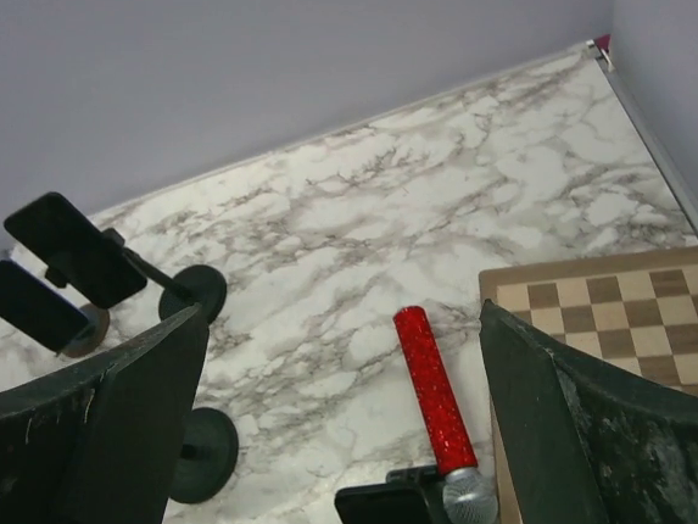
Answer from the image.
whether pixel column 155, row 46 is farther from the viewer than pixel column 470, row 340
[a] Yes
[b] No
a
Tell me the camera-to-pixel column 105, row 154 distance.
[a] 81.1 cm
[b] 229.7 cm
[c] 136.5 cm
a
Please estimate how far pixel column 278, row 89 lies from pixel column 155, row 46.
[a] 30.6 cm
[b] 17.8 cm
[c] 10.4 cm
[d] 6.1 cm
b
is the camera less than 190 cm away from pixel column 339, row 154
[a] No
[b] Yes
b
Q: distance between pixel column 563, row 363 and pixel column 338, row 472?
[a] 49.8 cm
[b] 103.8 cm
a
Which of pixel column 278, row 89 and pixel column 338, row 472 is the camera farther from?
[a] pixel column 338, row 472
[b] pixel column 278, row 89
b
